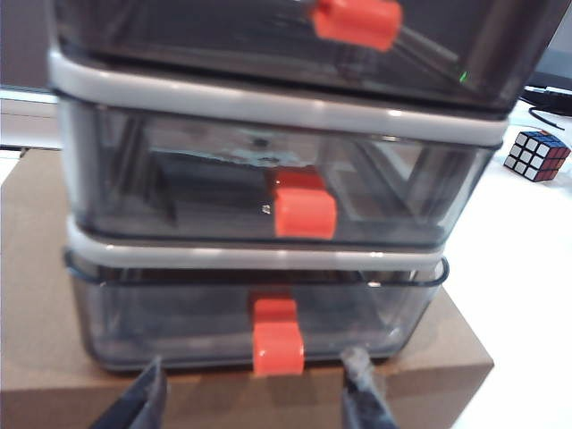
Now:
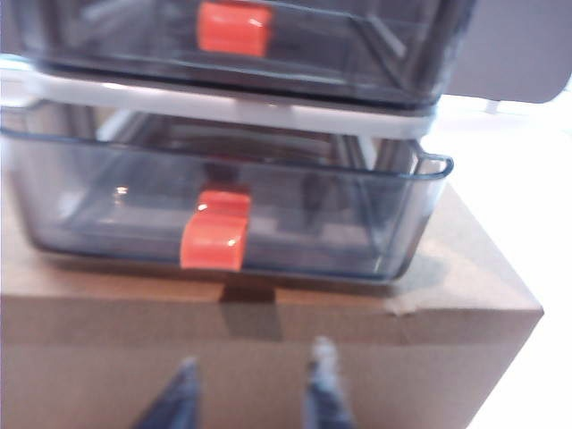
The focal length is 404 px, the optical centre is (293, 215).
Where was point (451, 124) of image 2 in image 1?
hidden
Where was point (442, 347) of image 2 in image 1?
[420, 397]
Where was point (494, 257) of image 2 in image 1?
[456, 316]
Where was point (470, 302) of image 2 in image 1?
[442, 362]
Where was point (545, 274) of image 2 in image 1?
[488, 304]
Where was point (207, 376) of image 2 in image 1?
out of view
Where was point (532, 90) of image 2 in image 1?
hidden
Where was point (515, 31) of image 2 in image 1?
hidden
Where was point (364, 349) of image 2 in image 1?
hidden
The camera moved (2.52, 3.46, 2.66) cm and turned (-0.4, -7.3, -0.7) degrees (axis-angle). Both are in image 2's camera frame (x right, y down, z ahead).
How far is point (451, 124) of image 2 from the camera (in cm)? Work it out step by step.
Same point in image 1: hidden, so can't triangulate
Depth by eye ≈ 59.0 cm
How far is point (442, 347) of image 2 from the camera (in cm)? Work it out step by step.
Same point in image 1: (420, 397)
Lens distortion: small
Corrected for the turn = (420, 397) rotated by (0.4, 7.3, 0.7) degrees = (476, 405)
Parallax in y = 405 - 347 = 58 px
Pixels from centre = 405 - 215 = 190 px
Depth = (focal length × move down - pixels from centre × move ahead) / parallax = (404 × 3.46 - 190 × 2.66) / 58 = (1397.84 - 505.4) / 58 = 892.44 / 58 = 15.4 cm
